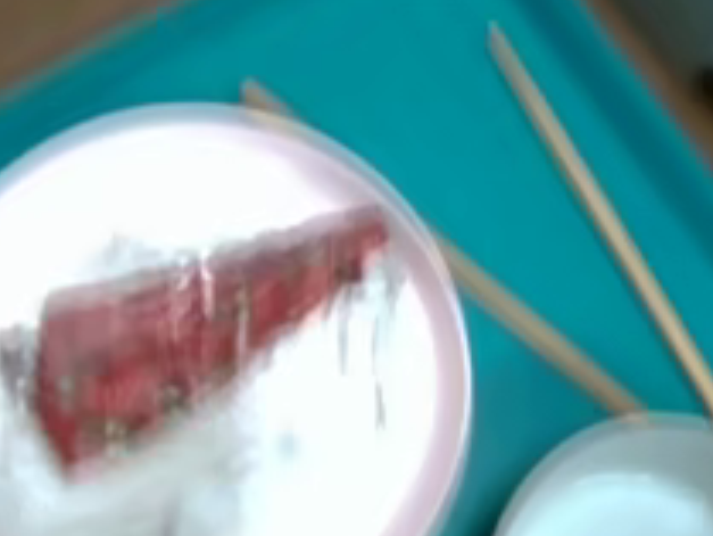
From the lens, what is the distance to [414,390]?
1.267 feet

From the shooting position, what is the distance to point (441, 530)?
0.38 meters

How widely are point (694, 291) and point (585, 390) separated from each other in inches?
2.32

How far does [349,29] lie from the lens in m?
0.42

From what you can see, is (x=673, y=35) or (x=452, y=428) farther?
(x=673, y=35)

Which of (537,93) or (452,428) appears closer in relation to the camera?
(452,428)

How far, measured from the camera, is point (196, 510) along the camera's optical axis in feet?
1.20

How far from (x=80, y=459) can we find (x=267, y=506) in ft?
0.23

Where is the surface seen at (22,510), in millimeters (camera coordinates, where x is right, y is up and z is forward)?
(-103, -74, 346)

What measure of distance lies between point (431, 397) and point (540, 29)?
15.4 centimetres

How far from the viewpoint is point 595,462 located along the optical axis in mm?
361

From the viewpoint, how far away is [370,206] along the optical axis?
39.3 cm

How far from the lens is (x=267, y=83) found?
416 mm

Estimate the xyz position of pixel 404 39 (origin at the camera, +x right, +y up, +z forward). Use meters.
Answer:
(0.019, 0.089, 0.427)

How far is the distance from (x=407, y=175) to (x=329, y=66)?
0.171 feet

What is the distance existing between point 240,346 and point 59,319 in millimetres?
57

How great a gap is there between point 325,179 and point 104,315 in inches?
3.64

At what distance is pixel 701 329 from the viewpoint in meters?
0.41

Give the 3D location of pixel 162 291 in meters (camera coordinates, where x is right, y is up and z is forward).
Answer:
(-0.063, -0.008, 0.363)

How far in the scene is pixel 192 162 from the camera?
0.39 meters
